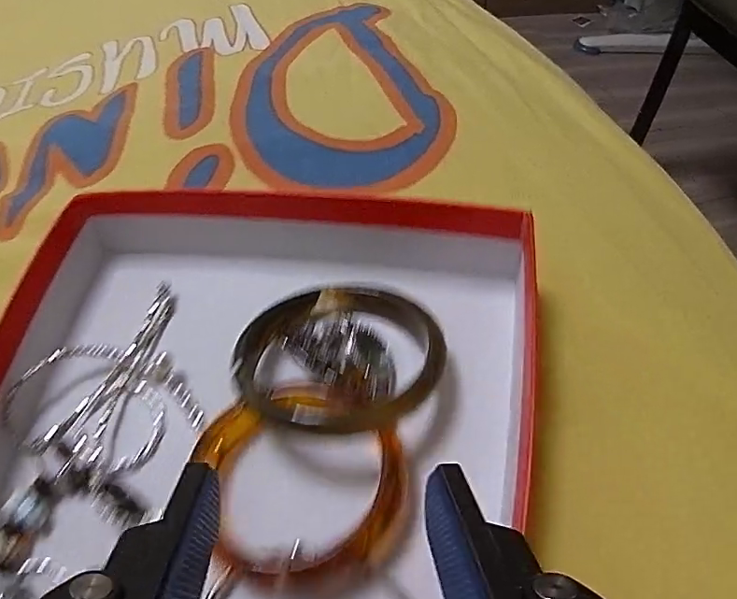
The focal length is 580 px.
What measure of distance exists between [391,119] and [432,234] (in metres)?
0.12

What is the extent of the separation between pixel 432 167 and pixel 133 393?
0.598ft

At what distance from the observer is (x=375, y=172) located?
0.29m

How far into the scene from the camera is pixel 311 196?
0.23 m

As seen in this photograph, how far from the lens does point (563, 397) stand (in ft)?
0.68

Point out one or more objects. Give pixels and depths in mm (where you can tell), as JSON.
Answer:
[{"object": "dark beaded necklace", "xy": [117, 501]}, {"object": "watch", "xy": [335, 347], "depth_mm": 207}, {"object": "amber bangle", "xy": [300, 487]}, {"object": "grey bangle", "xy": [429, 365]}]

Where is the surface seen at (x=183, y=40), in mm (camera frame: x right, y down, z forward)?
(-145, -211, 416)

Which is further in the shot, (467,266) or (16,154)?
(16,154)

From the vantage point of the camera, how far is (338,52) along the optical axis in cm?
37.6

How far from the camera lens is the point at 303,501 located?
18.8 centimetres

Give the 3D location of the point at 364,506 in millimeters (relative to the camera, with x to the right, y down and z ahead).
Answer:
(-1, 69, 185)

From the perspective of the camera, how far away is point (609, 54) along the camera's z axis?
140.7 centimetres

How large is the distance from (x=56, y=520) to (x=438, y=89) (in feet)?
1.03

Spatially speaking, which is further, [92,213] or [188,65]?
[188,65]

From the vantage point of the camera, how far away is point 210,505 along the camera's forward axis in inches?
4.07

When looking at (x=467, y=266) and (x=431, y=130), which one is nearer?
(x=467, y=266)

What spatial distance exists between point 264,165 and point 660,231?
209mm

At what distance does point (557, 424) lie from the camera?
0.659 ft
